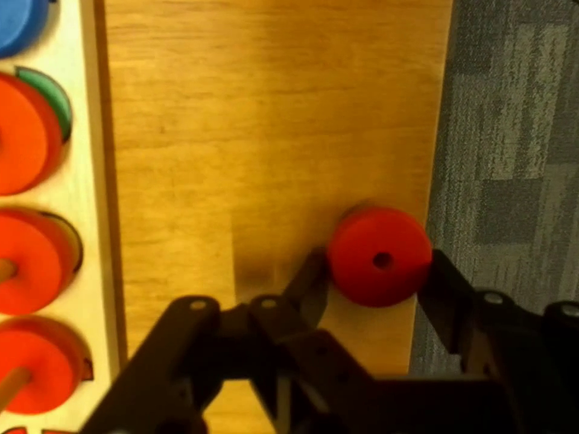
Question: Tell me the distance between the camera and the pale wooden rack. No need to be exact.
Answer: Approx. 15 cm

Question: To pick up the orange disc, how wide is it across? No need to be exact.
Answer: Approx. 3 cm

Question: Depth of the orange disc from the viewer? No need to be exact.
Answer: Approx. 15 cm

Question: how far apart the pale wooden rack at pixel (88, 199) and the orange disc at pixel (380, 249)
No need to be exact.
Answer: Approx. 10 cm

